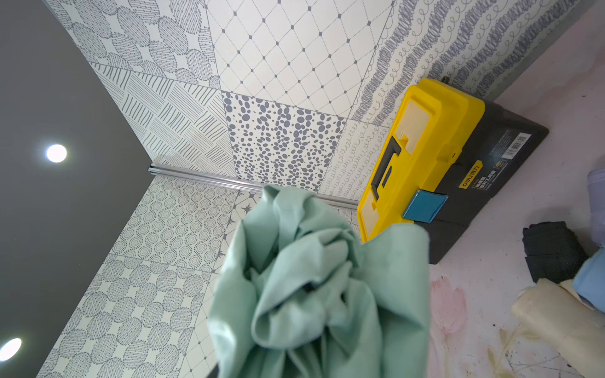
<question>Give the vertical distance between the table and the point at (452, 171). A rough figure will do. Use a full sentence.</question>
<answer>Relative to the table, the height of the point at (452, 171) is 0.12 metres.</answer>
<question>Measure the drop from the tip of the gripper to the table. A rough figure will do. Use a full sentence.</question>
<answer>The fingertips are 0.37 metres off the table.</answer>
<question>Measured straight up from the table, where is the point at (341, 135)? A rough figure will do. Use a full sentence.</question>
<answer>Measured up from the table, the point at (341, 135) is at 0.26 metres.</answer>
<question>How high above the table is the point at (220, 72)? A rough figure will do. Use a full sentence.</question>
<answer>The point at (220, 72) is 0.59 metres above the table.</answer>
